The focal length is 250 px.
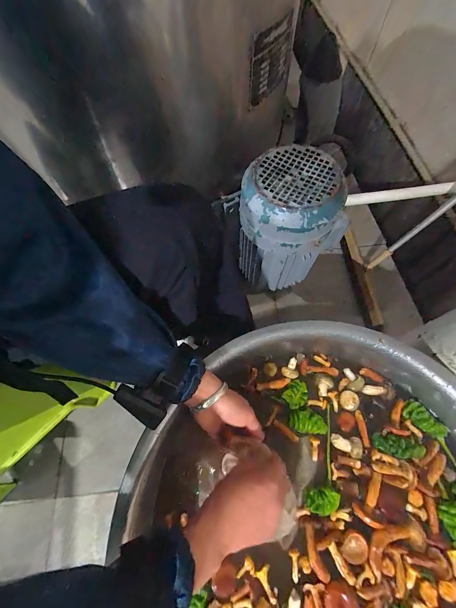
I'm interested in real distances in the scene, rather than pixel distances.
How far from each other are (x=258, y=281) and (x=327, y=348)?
205 millimetres

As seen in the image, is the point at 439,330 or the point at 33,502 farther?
the point at 33,502

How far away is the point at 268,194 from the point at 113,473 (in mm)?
691

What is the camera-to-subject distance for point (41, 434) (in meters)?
0.56

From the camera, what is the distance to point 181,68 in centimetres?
48.7

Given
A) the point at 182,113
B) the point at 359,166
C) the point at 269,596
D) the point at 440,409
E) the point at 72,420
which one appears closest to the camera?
the point at 269,596

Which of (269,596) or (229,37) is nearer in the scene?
(269,596)

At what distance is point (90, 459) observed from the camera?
0.61m

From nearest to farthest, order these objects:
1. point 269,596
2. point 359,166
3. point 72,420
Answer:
1. point 269,596
2. point 72,420
3. point 359,166

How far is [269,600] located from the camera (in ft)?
1.06

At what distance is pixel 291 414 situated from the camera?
41.0cm

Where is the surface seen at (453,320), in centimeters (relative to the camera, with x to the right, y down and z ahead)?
(35.0, 2.6, 39.0)

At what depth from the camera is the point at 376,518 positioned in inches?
13.92

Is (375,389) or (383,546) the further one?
(375,389)

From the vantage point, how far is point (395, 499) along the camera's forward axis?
1.205 ft

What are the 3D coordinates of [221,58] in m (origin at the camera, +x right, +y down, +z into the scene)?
(-0.011, -0.428, 0.438)

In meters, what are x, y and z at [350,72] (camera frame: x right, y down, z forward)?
(0.493, -0.931, 1.010)

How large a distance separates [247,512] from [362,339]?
11.41 inches

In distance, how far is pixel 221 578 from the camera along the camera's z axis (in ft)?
1.09

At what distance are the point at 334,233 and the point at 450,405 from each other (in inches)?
14.01

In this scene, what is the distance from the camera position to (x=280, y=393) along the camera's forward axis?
0.42 metres

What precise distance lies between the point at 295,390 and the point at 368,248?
0.66 m

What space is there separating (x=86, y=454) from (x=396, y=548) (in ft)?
2.08
